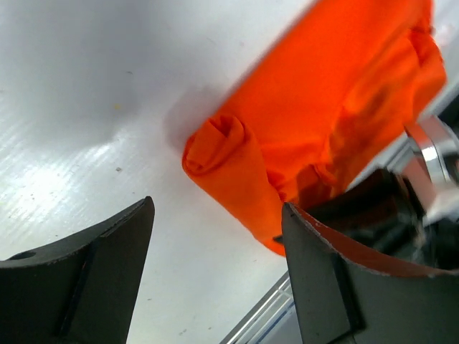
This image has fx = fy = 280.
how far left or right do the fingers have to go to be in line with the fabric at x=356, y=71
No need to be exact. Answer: 12 cm to the right
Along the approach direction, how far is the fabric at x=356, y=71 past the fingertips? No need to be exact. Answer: 16 cm
